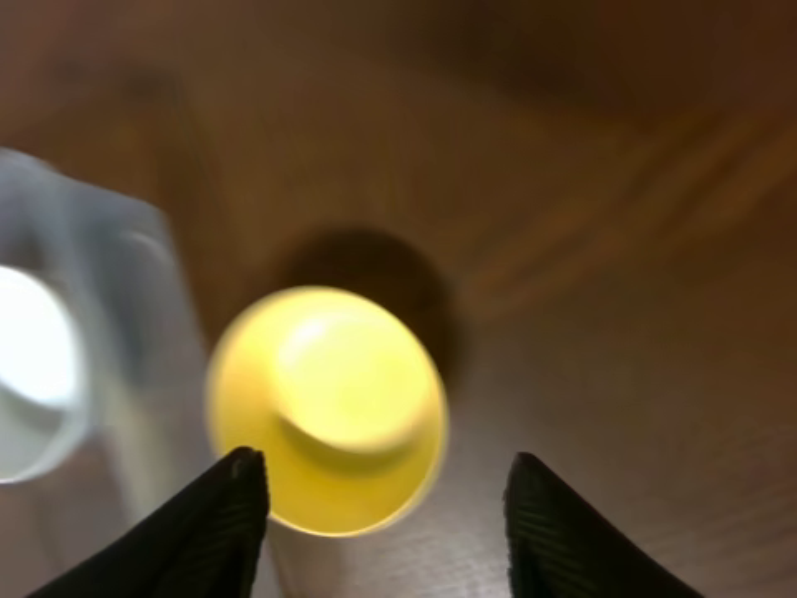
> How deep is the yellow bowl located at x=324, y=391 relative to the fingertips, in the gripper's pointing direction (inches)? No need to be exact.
7
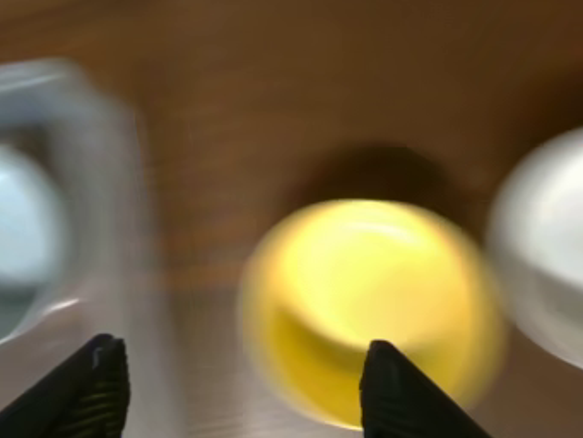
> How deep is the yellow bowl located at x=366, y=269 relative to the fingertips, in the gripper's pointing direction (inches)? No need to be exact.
8
